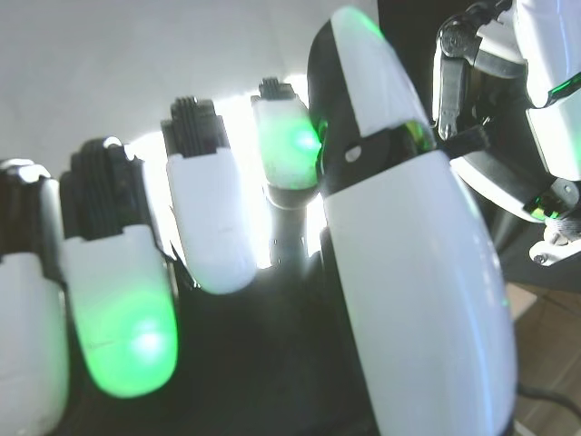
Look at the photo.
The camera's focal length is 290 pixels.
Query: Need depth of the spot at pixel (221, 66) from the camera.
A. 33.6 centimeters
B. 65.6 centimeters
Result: A
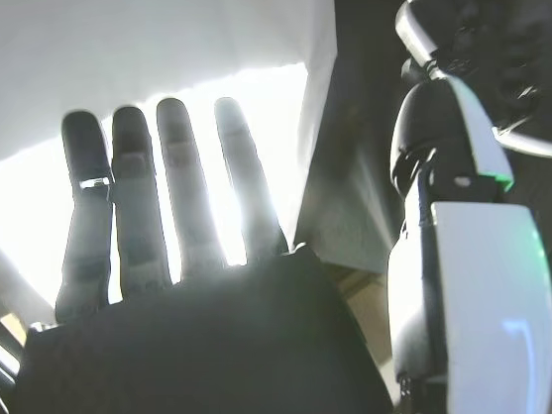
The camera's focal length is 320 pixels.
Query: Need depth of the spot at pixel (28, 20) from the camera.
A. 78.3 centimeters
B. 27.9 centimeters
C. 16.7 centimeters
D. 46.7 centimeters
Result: B
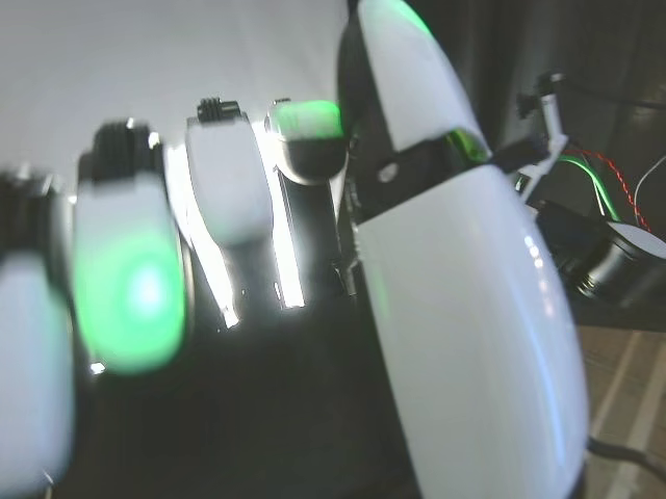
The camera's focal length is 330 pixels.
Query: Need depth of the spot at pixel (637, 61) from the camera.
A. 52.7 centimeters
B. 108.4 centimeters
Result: A
